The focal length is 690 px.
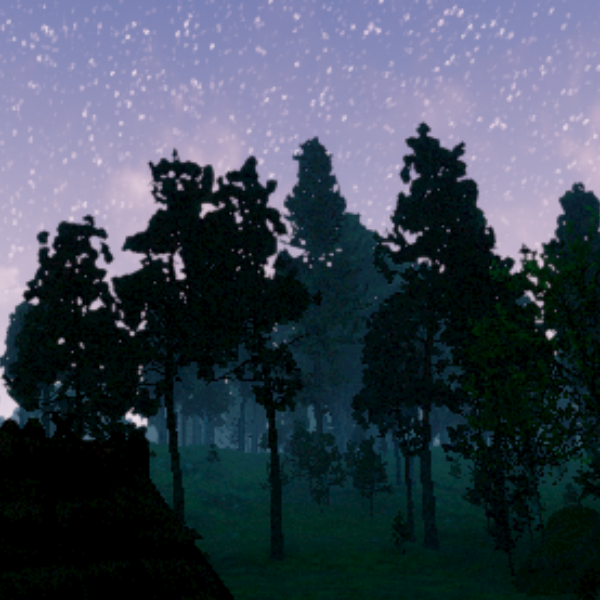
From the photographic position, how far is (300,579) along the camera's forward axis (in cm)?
4858

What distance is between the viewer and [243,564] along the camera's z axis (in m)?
57.9

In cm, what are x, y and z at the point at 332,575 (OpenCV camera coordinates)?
(252, 2158, 5373)

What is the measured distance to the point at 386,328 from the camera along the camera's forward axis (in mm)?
73529

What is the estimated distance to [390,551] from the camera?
63.1 m

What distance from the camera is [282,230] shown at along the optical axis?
6562cm

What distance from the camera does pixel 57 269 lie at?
57.5 meters

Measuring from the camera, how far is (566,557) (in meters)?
42.3

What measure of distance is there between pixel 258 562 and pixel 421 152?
142 ft

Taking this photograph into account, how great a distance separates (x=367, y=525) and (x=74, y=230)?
43.5 meters

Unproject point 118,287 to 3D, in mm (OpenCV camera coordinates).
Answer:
(-14673, -985, 55485)

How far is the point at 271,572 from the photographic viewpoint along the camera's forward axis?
54316 mm

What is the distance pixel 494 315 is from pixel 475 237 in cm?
768

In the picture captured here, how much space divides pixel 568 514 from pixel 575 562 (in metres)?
4.55

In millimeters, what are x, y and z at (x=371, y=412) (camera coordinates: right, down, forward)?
(7353, 11723, 71552)

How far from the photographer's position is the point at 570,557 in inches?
1660
